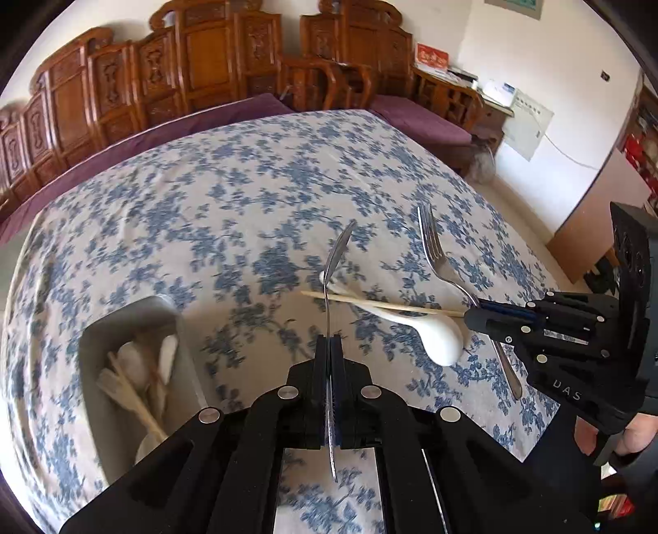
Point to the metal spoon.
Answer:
(332, 266)

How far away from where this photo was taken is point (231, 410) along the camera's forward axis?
0.187m

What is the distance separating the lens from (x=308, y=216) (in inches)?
12.86

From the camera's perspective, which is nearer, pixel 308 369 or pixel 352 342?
pixel 308 369

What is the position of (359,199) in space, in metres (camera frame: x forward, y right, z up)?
(0.360, 0.045, 0.120)

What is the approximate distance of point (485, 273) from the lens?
12.10 inches

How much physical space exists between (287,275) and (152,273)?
17.0 cm

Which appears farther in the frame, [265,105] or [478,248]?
[265,105]

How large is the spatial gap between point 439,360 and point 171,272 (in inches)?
12.10

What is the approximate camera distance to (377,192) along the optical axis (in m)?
0.376

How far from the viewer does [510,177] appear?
4.289 feet

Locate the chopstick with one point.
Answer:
[382, 304]

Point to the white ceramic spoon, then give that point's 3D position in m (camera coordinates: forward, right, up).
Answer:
(435, 336), at (0.224, 0.103, -0.055)

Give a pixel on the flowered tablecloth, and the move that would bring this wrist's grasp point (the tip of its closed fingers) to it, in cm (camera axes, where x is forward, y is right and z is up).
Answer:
[205,213], offset (18.3, -17.0, 12.7)

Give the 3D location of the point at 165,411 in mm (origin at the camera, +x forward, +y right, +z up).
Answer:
(171, -148, -120)

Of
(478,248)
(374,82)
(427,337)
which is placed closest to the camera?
(427,337)

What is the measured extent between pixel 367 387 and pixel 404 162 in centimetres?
47.6

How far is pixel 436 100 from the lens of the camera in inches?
40.95

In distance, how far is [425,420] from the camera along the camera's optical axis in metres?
0.072

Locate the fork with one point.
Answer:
(435, 255)

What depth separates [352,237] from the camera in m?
0.313

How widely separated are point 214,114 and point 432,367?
110.3cm

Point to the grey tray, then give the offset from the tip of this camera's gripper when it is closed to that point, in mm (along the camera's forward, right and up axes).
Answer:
[123,328], offset (49, -196, -12)
